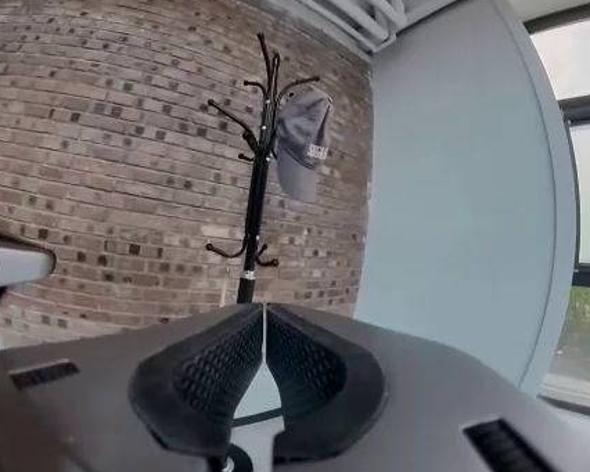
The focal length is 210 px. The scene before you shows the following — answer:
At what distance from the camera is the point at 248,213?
64.4cm

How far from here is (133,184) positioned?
0.652 metres

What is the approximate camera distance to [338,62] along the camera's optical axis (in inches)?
46.82

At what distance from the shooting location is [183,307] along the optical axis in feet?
2.751

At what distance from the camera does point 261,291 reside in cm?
105.2

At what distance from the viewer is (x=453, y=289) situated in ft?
3.302

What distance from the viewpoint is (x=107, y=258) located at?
63.2 cm

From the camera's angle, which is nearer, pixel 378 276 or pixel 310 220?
pixel 310 220

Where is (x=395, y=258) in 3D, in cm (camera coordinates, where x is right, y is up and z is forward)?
(63.5, -15.3, 130.5)

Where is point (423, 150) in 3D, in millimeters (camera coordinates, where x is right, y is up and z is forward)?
(818, 501, 1153)

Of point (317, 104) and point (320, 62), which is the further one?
point (320, 62)

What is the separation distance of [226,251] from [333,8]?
1.808m

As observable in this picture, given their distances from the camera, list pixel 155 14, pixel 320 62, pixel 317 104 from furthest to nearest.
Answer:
pixel 320 62 → pixel 155 14 → pixel 317 104

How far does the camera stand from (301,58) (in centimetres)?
100.7

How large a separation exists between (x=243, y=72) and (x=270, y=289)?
3.700 feet

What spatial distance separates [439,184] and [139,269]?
5.106ft

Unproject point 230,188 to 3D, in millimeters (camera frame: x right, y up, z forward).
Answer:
(-287, 206, 887)

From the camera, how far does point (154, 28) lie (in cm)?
53.2

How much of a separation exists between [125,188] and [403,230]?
4.850 feet

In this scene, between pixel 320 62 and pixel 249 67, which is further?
pixel 320 62

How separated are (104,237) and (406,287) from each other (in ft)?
5.080

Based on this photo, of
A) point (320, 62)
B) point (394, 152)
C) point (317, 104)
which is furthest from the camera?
point (394, 152)

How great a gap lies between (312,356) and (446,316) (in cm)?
130.2
